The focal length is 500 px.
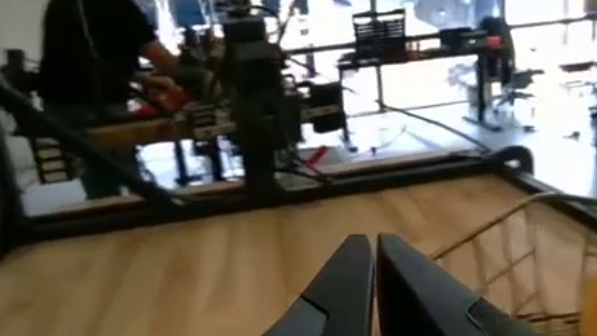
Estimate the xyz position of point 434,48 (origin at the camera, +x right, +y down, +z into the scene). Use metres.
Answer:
(1.124, -0.983, 4.081)

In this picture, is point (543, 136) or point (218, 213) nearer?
point (218, 213)

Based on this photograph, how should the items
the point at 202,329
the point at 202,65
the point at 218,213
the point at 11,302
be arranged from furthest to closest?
the point at 202,65, the point at 218,213, the point at 11,302, the point at 202,329

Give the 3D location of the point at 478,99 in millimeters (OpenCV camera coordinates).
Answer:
(1610, -610, 4366)

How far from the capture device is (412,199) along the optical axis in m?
0.722

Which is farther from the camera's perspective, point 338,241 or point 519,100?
point 519,100

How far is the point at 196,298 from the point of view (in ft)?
1.720

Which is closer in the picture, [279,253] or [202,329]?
[202,329]

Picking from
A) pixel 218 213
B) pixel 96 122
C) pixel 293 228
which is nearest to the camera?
pixel 293 228

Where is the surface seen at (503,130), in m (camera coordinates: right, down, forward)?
(1.799, -0.331, 4.273)

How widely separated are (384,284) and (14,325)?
21.26 inches

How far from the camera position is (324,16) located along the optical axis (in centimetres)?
431.9

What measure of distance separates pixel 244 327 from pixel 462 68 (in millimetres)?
4263

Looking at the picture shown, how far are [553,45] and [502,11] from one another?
0.554 meters

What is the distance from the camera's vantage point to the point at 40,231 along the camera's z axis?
0.755 metres

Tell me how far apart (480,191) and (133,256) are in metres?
0.485

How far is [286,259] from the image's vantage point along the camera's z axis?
0.586m

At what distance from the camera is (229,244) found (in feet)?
2.135

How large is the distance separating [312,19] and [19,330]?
409.3 cm

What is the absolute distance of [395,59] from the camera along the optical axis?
413.9cm

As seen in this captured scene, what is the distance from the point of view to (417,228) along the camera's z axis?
2.031 feet

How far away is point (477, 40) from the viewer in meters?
4.002

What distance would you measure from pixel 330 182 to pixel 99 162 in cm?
33.9
